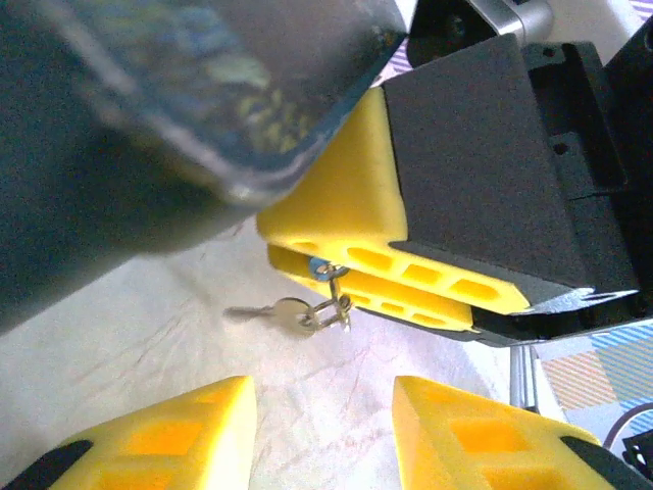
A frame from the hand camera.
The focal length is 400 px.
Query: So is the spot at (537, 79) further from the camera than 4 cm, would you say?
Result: yes
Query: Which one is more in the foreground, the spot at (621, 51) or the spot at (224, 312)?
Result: the spot at (621, 51)
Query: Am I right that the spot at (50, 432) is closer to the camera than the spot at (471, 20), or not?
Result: yes
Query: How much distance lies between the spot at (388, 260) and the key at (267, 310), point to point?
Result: about 7.0 cm
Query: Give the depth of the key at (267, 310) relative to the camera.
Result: about 14.3 cm
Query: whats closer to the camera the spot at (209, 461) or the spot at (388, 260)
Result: the spot at (209, 461)
